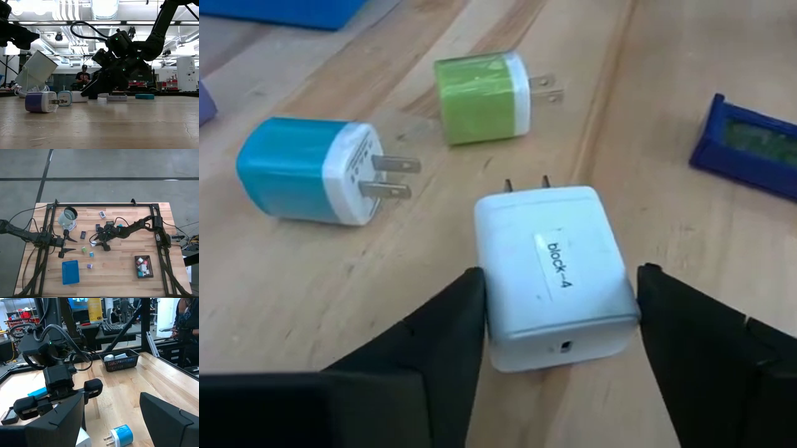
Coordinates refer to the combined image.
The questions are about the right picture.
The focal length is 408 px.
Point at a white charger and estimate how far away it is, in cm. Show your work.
Pixel: (553, 279)
Edges: (546, 188), (567, 364)
Size in pixels = sqrt((567 - 546)**2 + (364 - 188)**2) = 177 px
Physical size ~ 4.9 cm
Distance from the camera = focal length * physical size / size in pixels = 408 * 4.9 / 177 = 11.3 cm
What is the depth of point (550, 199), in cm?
11.9
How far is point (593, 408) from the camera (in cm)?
11.0
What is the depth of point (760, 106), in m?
0.201
